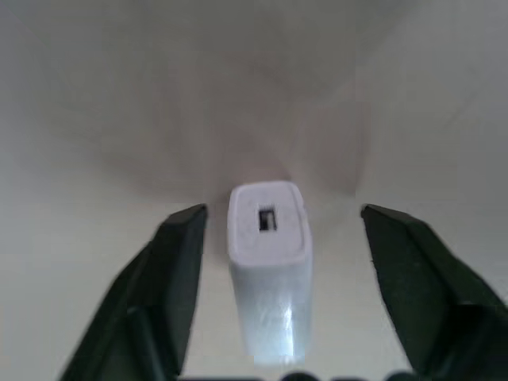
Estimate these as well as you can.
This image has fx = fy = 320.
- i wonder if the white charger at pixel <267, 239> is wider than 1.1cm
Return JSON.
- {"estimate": true}
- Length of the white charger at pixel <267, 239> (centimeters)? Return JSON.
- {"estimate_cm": 6.0}
